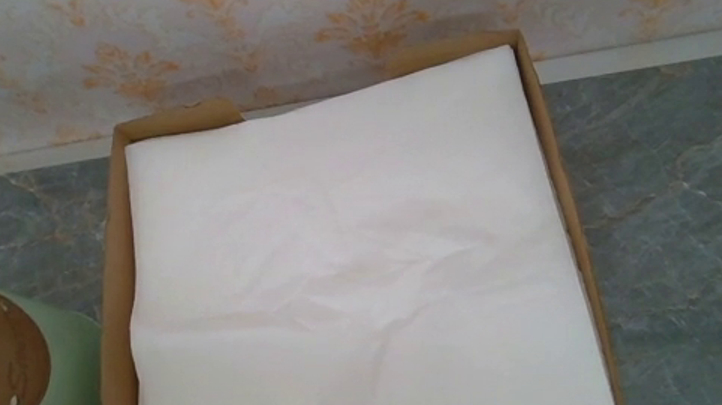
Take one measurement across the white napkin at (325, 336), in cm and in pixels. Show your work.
True span ≈ 19.4 cm
Edge pixels: (142, 385), (576, 271)
Span in pixels = sqrt((576 - 142)^2 + (385 - 271)^2) = 449 px
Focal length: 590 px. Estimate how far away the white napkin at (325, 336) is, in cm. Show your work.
Depth = focal length * true span / span in pixels = 590 * 19.4 / 449 = 25.5 cm
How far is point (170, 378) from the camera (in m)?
0.268
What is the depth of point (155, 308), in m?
0.281
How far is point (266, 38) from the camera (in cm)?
31.5
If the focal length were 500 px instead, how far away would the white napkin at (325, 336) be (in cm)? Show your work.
Depth = focal length * true span / span in pixels = 500 * 19.4 / 449 = 21.6 cm
